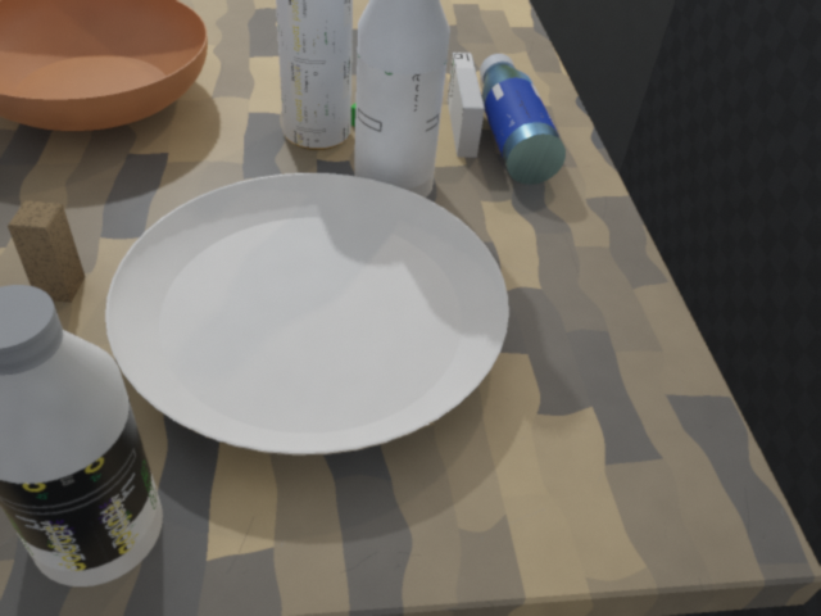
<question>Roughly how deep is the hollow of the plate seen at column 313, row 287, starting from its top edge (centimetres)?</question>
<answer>1.9 cm.</answer>
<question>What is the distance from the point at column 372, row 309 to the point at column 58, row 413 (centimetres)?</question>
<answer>22.0 cm.</answer>
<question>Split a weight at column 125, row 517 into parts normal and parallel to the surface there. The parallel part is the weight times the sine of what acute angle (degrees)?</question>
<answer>90°.</answer>
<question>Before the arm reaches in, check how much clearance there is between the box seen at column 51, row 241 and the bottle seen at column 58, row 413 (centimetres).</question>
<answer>12.5 cm.</answer>
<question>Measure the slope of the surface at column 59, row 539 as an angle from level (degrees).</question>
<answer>90°.</answer>
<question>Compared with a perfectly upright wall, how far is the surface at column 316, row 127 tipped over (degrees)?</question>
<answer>0°.</answer>
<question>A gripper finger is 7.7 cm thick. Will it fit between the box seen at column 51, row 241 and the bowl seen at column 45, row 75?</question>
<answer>Yes.</answer>
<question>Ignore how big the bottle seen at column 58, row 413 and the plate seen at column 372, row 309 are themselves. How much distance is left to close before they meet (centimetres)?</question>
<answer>2.4 cm.</answer>
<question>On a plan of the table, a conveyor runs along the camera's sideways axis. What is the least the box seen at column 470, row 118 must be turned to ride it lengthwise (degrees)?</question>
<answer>87°.</answer>
